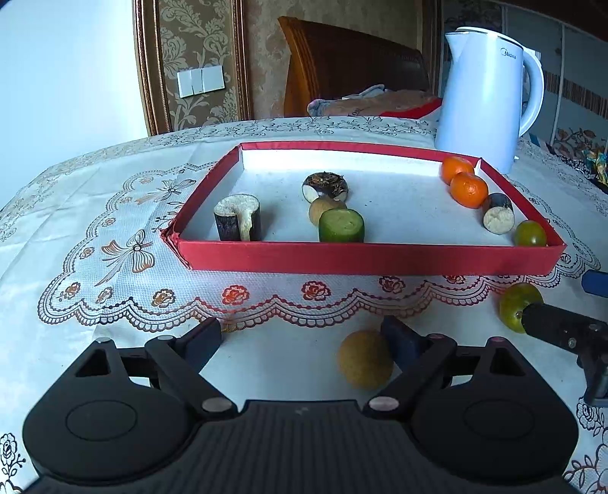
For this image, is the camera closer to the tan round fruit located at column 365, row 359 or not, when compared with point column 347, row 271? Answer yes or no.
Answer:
Yes.
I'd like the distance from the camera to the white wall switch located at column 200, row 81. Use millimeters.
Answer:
775 mm.
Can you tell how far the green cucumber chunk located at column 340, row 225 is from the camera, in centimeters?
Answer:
19.1 cm.
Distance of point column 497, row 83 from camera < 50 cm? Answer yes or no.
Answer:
Yes.
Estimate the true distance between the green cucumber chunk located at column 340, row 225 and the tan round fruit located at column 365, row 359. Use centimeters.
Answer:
9.5 cm.
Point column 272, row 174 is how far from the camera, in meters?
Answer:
0.323 m.
